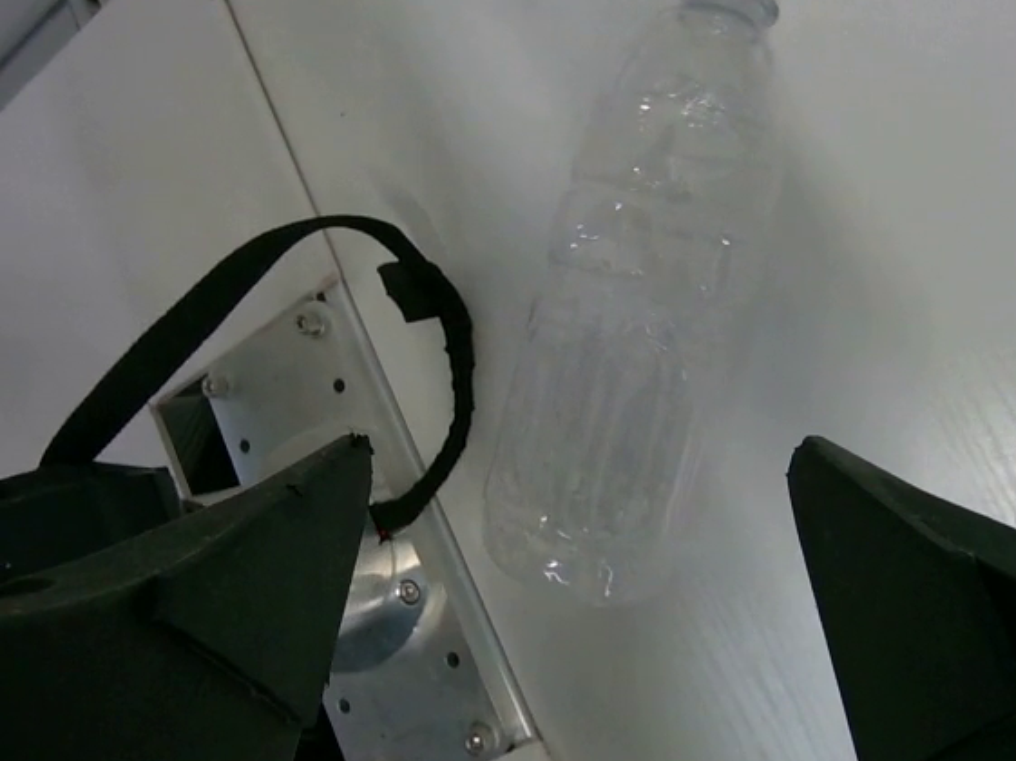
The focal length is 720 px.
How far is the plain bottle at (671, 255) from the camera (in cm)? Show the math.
True size ≈ 8.0 cm
Edge pixels: (554, 222), (759, 281)
Size in pixels = √((759 − 554)² + (281 − 222)²) = 213 px
Depth = focal length × true size / size in pixels = 720 × 8.0 / 213 = 27.0 cm
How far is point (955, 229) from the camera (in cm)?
22.6
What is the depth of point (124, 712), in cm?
7.0
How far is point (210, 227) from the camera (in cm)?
34.0
